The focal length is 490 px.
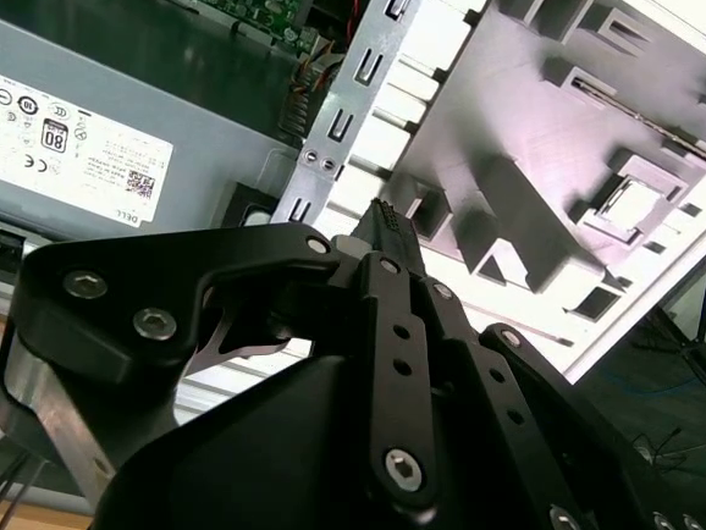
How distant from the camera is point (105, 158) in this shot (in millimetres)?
188

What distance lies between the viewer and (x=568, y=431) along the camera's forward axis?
103 mm

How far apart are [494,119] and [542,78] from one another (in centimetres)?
4.0

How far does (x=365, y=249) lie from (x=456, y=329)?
0.037m

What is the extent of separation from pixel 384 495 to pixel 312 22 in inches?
6.05

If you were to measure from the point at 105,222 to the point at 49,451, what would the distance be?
0.451ft

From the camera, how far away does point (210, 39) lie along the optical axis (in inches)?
11.45

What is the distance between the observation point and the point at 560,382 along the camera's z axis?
4.44 inches

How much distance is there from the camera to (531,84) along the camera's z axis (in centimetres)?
32.8

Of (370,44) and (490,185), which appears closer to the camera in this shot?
(370,44)

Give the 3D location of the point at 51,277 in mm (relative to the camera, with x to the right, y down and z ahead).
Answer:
(-47, 2, 75)

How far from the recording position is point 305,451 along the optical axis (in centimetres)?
7.0

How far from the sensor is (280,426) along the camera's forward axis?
72 millimetres

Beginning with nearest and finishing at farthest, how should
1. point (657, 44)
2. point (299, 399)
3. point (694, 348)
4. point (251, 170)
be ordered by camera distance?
1. point (299, 399)
2. point (251, 170)
3. point (657, 44)
4. point (694, 348)

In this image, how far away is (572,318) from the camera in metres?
0.457

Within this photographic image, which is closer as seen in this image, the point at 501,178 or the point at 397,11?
the point at 397,11

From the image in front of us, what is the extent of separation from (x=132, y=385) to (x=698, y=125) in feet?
1.355

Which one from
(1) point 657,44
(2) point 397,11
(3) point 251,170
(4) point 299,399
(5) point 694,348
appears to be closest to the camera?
(4) point 299,399

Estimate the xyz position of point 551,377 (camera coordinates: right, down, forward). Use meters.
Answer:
(0.046, 0.026, 0.113)

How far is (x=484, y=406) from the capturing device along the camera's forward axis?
88 mm

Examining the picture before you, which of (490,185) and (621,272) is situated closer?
(490,185)

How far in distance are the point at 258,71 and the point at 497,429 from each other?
0.913 feet

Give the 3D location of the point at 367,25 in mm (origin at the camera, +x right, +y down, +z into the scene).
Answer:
(4, -76, 152)
